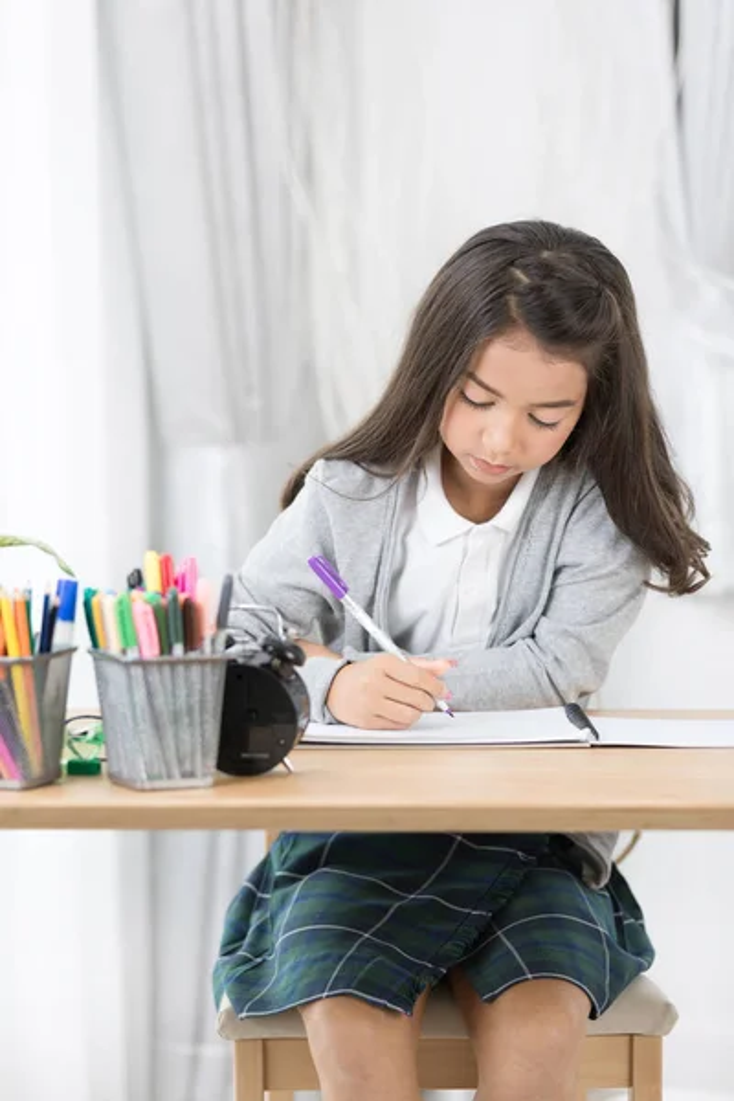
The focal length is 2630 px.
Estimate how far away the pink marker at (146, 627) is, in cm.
181.1
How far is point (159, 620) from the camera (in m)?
1.815
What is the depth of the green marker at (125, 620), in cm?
181.7
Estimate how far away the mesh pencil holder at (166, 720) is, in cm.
182.0
